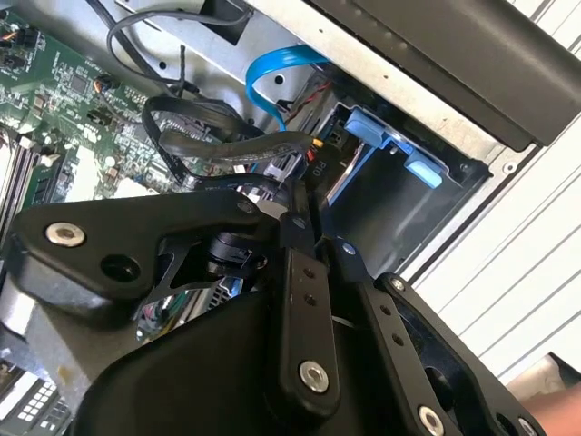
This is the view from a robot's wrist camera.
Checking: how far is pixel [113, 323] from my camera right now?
6.9 centimetres

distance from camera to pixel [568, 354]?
52.2 centimetres

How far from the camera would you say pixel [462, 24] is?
12.3 centimetres

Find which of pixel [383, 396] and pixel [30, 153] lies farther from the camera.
pixel [30, 153]

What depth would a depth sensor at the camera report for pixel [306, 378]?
6.5 centimetres

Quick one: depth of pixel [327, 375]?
6.8 centimetres

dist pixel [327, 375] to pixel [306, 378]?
0.5 centimetres

